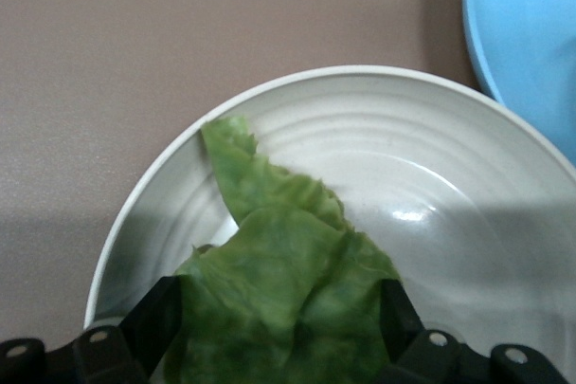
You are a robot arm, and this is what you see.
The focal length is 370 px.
### What's the camera's distance to the green wrinkled lettuce at [281, 301]?
A: 12.6 cm B: 3.2 cm C: 5.0 cm D: 8.0 cm
A: 12.6 cm

